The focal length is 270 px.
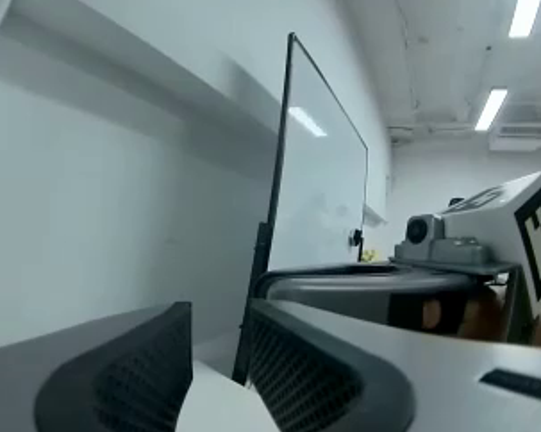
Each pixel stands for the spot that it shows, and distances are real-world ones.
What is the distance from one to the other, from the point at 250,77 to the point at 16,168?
692mm

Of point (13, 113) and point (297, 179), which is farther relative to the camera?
point (297, 179)

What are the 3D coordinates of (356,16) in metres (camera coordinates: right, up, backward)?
(0.841, 1.738, -2.020)

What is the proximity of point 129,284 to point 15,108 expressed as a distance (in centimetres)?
51.9

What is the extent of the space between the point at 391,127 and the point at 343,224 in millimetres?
3337

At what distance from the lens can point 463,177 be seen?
3.89 meters

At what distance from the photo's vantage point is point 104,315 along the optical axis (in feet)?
2.00

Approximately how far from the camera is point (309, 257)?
2.990 feet

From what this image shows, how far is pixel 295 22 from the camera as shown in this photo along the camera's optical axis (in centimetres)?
108.3

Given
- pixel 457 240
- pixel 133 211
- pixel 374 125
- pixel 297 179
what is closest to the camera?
pixel 457 240

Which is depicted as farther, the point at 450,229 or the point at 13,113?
the point at 13,113

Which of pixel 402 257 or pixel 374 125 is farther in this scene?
pixel 374 125

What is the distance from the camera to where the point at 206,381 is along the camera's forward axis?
570 mm

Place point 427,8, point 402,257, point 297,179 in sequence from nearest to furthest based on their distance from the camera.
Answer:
point 402,257 < point 297,179 < point 427,8

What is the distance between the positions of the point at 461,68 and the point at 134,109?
3.41 meters

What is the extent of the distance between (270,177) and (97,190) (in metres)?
0.80

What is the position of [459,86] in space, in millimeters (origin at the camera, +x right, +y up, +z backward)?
(2367, 1463, -2800)

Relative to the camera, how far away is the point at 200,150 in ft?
2.73

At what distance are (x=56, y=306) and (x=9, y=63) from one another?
0.55 meters

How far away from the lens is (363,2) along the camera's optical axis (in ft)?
6.04

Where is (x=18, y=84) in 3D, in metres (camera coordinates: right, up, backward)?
(-0.497, 0.250, -0.352)

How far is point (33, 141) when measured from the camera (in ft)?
1.33

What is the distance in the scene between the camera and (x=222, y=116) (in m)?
0.84
